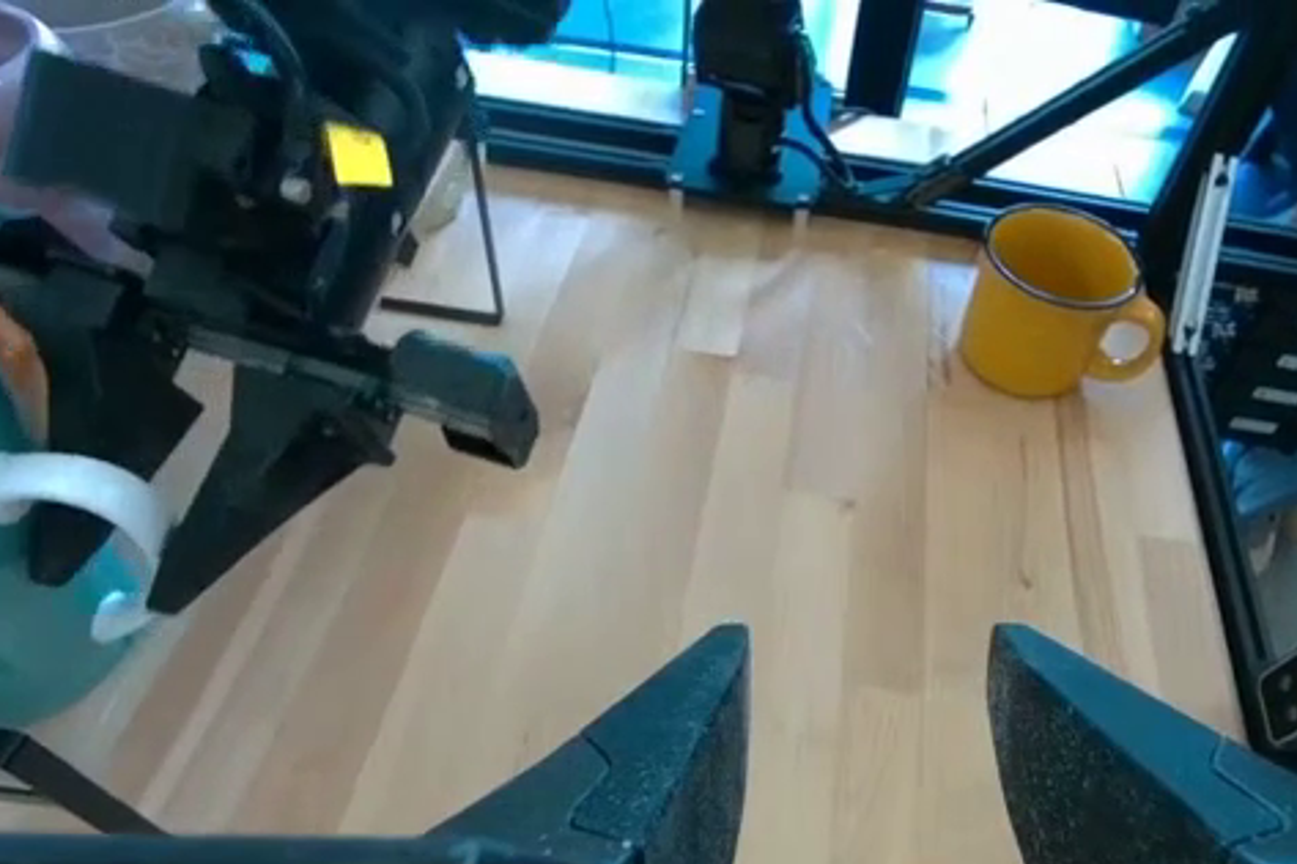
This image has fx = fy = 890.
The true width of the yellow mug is 12.3 centimeters.
